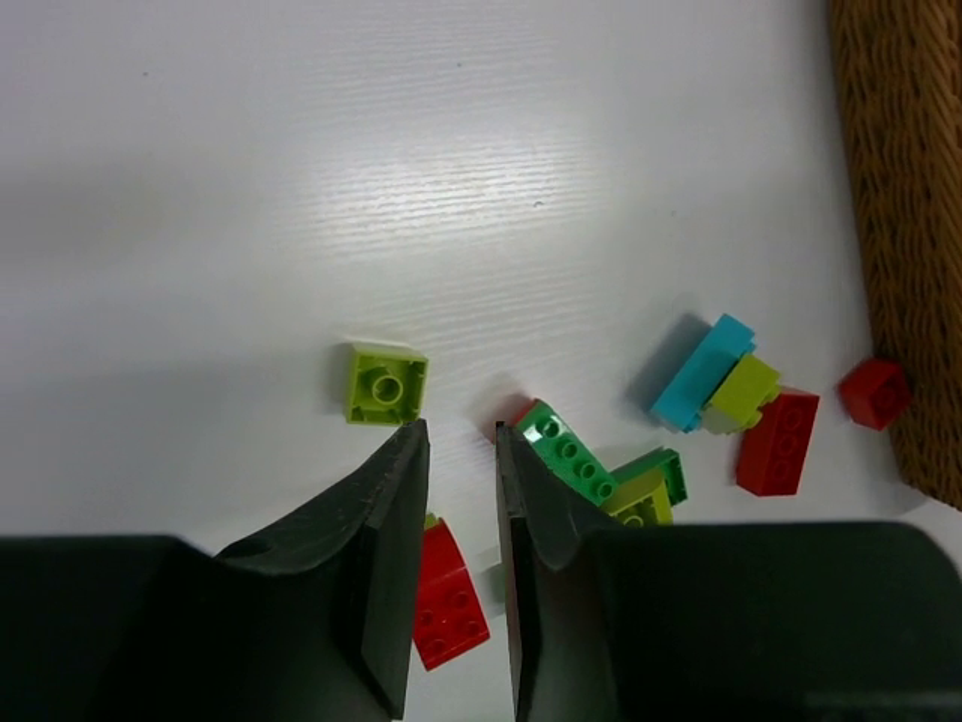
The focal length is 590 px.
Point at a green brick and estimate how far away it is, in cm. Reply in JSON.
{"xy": [388, 375], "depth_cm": 25.1}
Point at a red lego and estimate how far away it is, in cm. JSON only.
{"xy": [773, 452], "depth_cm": 34.8}
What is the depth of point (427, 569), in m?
0.244
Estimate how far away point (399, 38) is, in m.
0.242
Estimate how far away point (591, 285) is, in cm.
30.0
